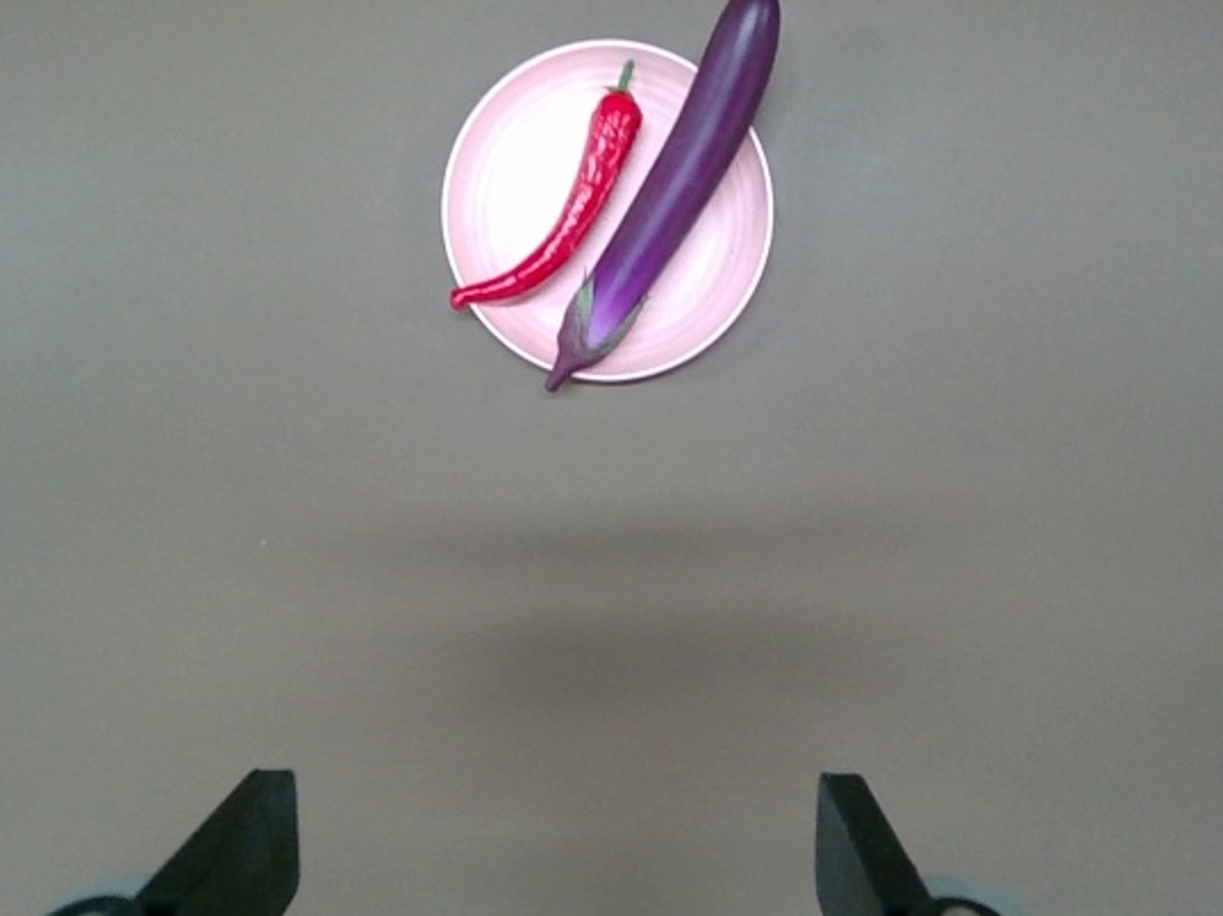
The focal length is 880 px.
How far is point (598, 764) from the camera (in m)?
0.586
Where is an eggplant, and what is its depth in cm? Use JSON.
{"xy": [678, 155], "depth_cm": 48.9}
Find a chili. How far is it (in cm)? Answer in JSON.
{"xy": [583, 201], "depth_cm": 51.8}
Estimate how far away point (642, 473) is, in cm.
56.2
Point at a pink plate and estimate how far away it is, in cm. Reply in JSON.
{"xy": [519, 167], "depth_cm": 53.9}
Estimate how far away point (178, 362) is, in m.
0.565
